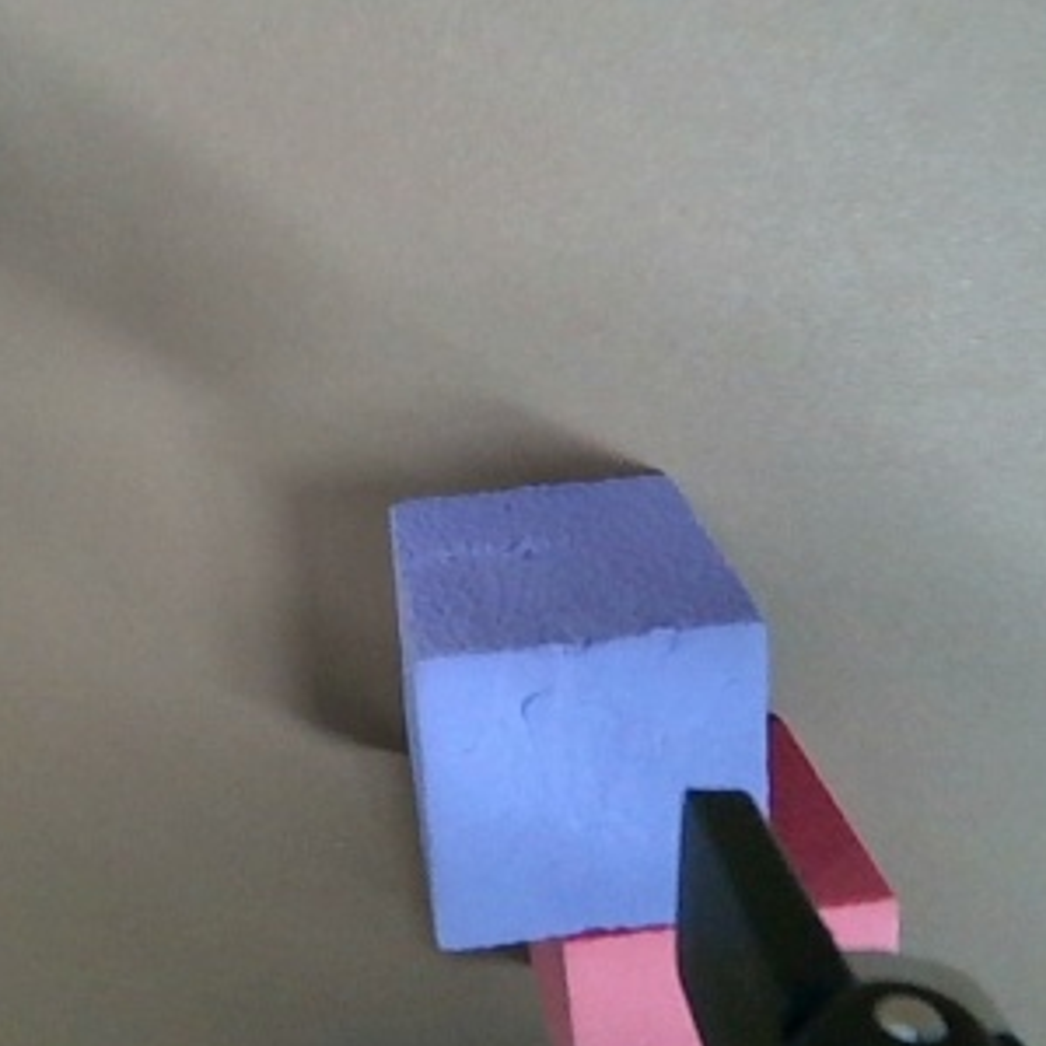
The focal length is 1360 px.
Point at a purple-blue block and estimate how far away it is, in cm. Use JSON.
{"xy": [585, 645], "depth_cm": 21.8}
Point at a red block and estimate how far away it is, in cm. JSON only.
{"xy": [624, 1044], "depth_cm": 24.2}
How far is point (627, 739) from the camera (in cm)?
22.3
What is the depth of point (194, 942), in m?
0.302
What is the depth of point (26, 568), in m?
0.273
